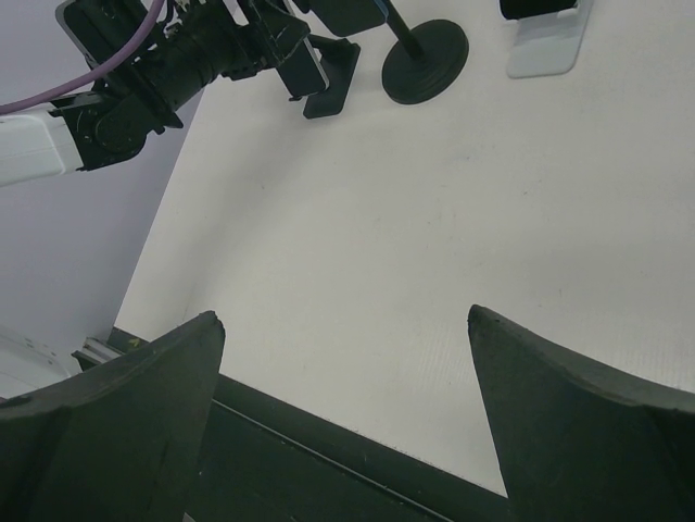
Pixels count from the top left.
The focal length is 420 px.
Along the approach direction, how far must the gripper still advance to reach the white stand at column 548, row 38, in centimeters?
37.2
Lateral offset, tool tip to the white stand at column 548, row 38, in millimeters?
right: 206
